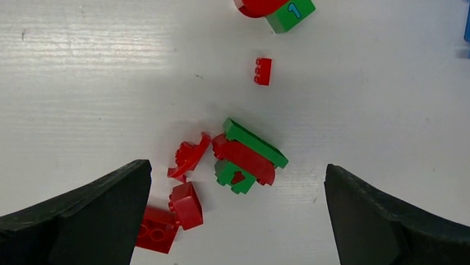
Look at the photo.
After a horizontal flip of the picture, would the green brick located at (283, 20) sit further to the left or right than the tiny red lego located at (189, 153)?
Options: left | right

left

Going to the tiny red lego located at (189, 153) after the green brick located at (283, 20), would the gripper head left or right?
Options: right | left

left

